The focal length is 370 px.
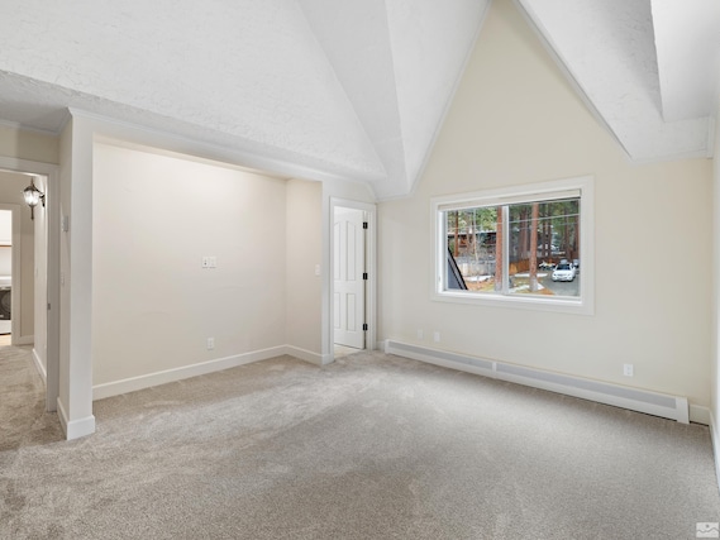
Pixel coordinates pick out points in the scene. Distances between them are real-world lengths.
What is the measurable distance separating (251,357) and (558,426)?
3.41m

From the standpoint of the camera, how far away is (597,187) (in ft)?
11.1

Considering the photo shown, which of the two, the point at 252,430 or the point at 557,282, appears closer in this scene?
the point at 252,430

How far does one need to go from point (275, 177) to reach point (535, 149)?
3.13m

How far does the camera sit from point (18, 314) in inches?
217

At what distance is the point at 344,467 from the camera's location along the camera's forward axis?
229cm

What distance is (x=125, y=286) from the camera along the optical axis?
3.61 m

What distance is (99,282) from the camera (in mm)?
3444

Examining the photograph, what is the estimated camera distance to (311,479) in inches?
84.7

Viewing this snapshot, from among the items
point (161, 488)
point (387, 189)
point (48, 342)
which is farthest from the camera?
point (387, 189)

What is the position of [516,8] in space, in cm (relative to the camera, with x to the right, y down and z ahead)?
(159, -267, 376)

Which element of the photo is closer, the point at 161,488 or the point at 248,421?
the point at 161,488

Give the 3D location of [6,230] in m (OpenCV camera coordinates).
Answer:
(-6.24, -0.69, 6.37)

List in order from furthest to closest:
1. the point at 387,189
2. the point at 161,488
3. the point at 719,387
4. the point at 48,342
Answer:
1. the point at 387,189
2. the point at 48,342
3. the point at 719,387
4. the point at 161,488

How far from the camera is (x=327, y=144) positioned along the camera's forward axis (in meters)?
3.87

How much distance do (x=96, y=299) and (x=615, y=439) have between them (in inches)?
177

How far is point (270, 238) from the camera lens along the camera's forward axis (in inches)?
192

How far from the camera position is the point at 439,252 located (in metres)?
4.69

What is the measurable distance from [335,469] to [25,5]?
3.34 m

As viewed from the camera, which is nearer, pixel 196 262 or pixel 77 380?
pixel 77 380

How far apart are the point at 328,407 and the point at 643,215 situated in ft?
10.4

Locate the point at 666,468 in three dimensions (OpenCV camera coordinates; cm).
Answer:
(189, 123, 230)

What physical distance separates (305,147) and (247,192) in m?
1.30
